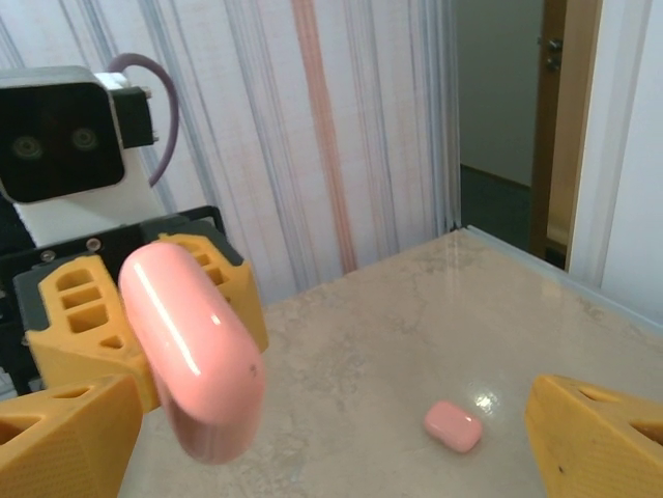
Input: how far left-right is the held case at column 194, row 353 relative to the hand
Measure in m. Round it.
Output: left 0.03 metres
